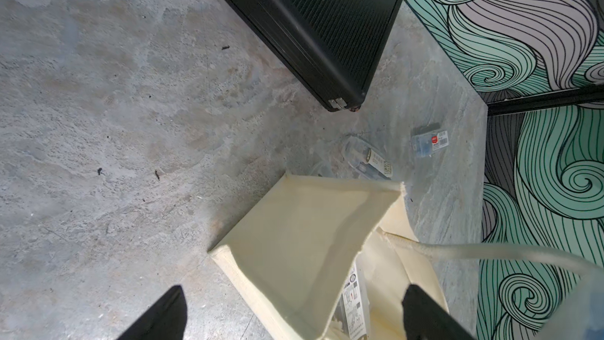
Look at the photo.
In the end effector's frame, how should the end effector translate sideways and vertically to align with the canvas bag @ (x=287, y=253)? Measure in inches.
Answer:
0.2 inches to the left and 2.9 inches down
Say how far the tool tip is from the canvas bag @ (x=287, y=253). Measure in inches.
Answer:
4.3 inches
